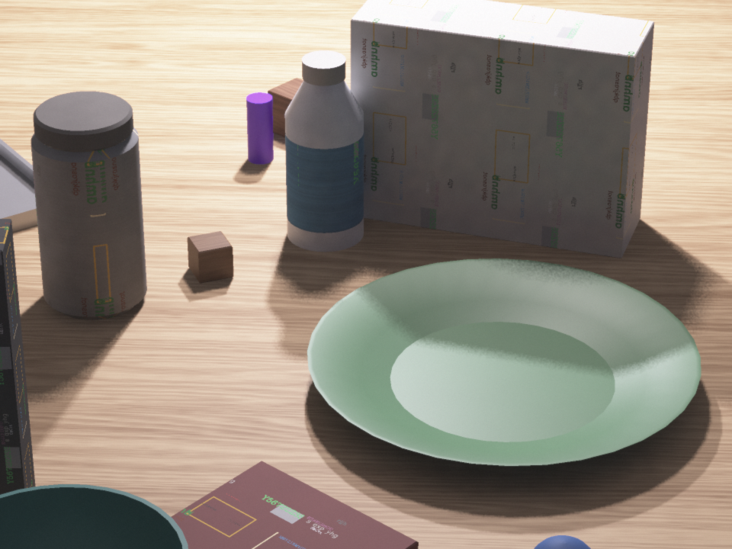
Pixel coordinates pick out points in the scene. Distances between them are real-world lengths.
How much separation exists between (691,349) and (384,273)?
237 millimetres

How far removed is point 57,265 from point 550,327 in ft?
1.069

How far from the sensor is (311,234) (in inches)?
59.88

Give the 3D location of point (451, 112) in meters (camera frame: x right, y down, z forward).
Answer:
(0.059, -0.112, 1.505)

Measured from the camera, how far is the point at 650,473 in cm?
129.0

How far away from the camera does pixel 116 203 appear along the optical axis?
140.3cm

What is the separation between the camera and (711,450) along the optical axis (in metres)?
1.311

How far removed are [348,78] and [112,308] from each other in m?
0.420

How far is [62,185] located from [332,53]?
0.723ft

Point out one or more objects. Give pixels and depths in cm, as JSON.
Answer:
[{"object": "cylinder", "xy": [260, 128], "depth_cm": 163.0}, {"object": "jar", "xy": [88, 204], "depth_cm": 139.5}]

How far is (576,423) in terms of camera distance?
4.361ft

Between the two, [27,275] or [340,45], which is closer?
[27,275]

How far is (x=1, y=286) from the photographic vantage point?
1.156m

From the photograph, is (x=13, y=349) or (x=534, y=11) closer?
(x=13, y=349)

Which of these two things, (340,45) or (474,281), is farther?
(340,45)

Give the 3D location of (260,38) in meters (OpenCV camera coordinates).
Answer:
(-0.090, -0.201, 1.853)

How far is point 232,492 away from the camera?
4.043 feet

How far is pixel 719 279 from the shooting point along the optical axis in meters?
1.493
